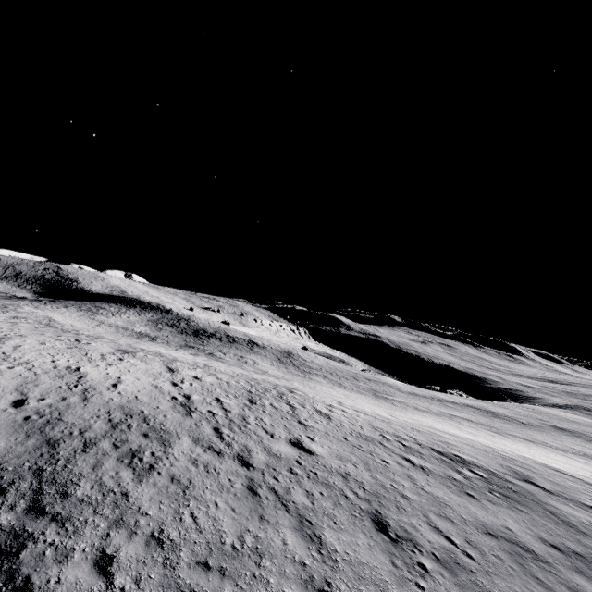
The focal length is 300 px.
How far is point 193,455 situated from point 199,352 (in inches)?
1567

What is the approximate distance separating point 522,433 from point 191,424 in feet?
143

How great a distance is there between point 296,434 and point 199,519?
7.08 meters

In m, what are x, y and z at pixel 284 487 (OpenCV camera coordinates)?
(-0.39, 6.37, 9.88)

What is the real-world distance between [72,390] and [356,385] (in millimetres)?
42923

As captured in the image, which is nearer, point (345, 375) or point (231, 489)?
point (231, 489)

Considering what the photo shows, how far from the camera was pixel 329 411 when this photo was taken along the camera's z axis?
20.2 meters

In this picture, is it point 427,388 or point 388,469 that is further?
point 427,388

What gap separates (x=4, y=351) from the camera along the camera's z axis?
15.9 meters

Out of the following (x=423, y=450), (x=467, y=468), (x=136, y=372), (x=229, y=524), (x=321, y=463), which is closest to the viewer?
(x=229, y=524)

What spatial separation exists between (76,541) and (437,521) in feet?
33.8

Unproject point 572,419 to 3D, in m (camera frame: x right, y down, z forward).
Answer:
(53.05, 23.73, 56.88)

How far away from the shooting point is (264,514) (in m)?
8.43

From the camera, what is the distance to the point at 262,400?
60.0 feet

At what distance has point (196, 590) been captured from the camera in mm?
5953

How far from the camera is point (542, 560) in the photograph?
905 cm

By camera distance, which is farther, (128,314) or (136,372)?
(128,314)

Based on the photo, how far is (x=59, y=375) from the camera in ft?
47.8

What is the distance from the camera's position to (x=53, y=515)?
22.6 ft

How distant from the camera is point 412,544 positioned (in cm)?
853

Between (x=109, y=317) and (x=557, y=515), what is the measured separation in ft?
238

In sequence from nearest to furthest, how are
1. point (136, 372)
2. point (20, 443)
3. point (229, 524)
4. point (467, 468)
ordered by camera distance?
1. point (229, 524)
2. point (20, 443)
3. point (467, 468)
4. point (136, 372)

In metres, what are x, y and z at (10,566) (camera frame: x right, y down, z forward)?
(-5.43, 5.15, 5.63)
